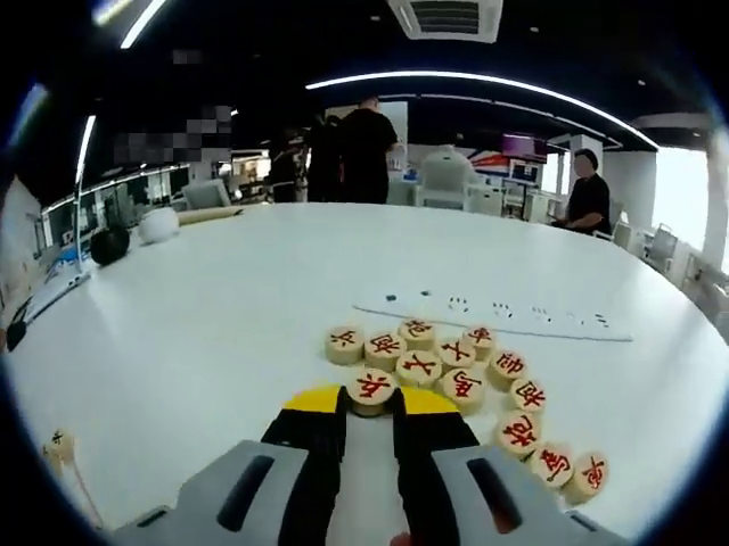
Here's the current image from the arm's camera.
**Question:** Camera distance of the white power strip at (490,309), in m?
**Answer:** Looks like 0.199 m.

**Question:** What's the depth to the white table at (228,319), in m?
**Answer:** It's about 0.186 m away.

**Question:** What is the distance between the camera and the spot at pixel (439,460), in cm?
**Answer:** Depth: 5.1 cm.

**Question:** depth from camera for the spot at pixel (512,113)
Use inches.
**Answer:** About 148.0 in.

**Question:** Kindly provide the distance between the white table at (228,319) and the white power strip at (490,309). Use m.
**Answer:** Around 0.234 m.

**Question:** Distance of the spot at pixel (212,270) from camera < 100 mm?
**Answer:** No.

